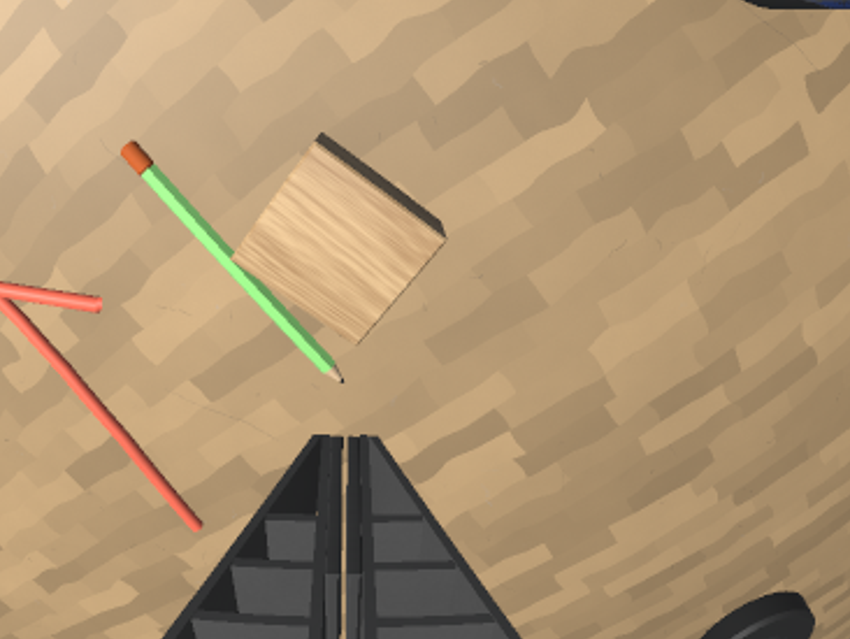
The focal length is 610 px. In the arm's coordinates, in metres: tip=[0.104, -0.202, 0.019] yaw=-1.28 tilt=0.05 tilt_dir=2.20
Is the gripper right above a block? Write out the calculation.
Block: pixel (340, 240)
Spot straight below the gripper: (362, 274)
Gap right in the picture ~ -0.007 m
Gap up in the picture ~ 0.011 m
Picture right, in the arm's axes = (cos(yaw), sin(yaw)) = (cos(-1.28), sin(-1.28)) = (0.287, -0.958)
Picture up, in the arm's axes = (-sin(yaw), cos(yaw)) = (0.958, 0.287)
Move = gap right * picture right + gap up * picture up = -0.007 * (0.287, -0.958) + 0.011 * (0.958, 0.287) = (0.009, 0.010) m
Goal = tip + move = (0.104, -0.202) + (0.009, 0.010) = (0.113, -0.192) m
Length of the move = sqrt(0.009**2 + 0.010**2) = 0.013 m
Lined up (within 0.02 m)? 0.013 < 0.02, so yes
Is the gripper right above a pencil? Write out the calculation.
Pencil: pixel (221, 254)
Spot straight below the gripper: (362, 274)
Gap right in the picture ~ -0.050 m
Gap up in the picture ~ -0.001 m
Picture right, in the arm's axes = (cos(yaw), sin(yaw)) = (cos(-1.28), sin(-1.28)) = (0.287, -0.958)
Picture up, in the arm's axes = (-sin(yaw), cos(yaw)) = (0.958, 0.287)
Move = gap right * picture right + gap up * picture up = -0.050 * (0.287, -0.958) + (-0.001) * (0.958, 0.287) = (-0.015, 0.048) m
Goal = tip + move = (0.104, -0.202) + (-0.015, 0.048) = (0.089, -0.154) m
Length of the move = sqrt((-0.015)**2 + 0.048**2) = 0.050 m
Lined up (within 0.02 m)? 0.050 >= 0.02, so no
